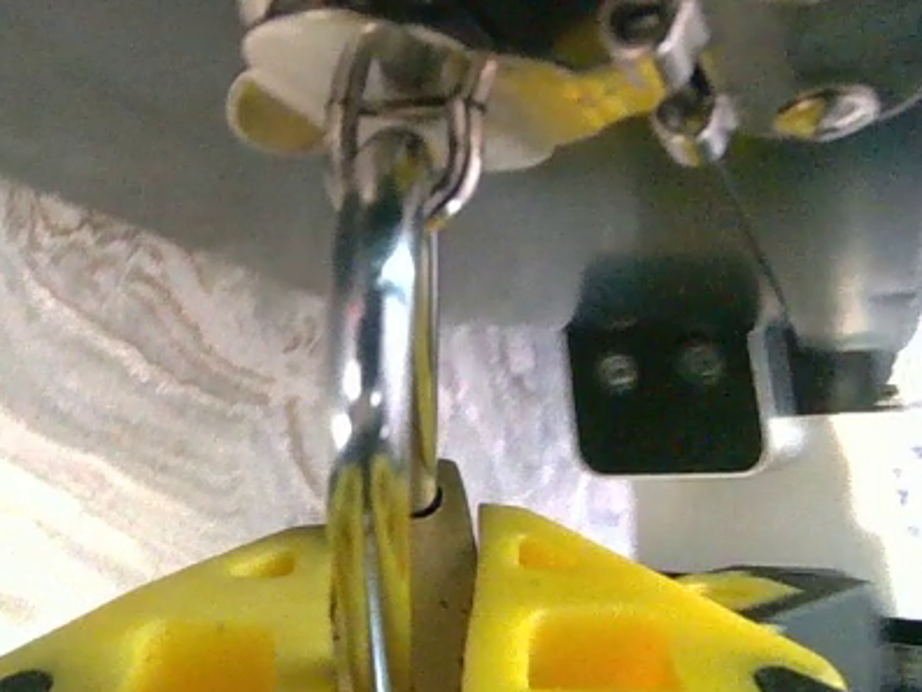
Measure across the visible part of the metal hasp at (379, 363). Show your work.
Actual span: about 4.4 cm
Opposite edges: (346, 669), (416, 39)
Span in the image = sqrt((416 - 346)^2 + (669 - 39)^2) = 634 px
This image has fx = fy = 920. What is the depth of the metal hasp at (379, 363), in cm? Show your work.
Depth = focal length * actual span / span in the image = 920 * 4.4 / 634 = 6.4 cm
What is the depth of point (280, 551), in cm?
8.4
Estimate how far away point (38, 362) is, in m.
0.121
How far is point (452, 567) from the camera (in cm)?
8.0
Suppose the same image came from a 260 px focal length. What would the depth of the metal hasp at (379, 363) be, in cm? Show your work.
Depth = focal length * actual span / span in the image = 260 * 4.4 / 634 = 1.8 cm
